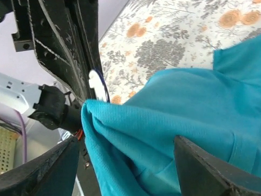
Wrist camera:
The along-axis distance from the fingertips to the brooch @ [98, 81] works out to 0.04 m.
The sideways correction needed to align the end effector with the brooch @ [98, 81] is 0.02 m to the left.
